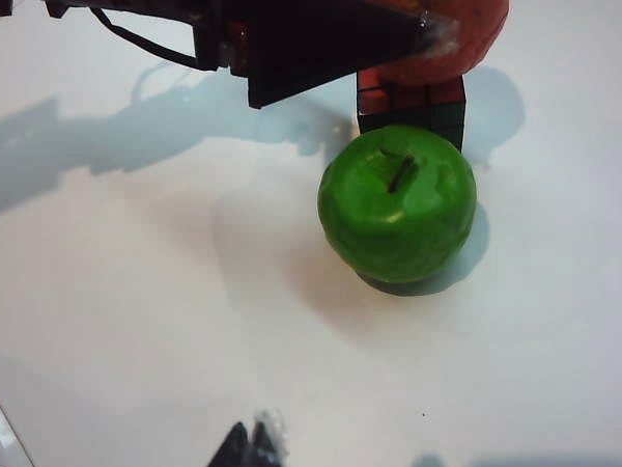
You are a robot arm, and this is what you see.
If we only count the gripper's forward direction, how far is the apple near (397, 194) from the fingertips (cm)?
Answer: 14.0
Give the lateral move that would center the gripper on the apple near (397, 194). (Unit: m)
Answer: right by 0.054
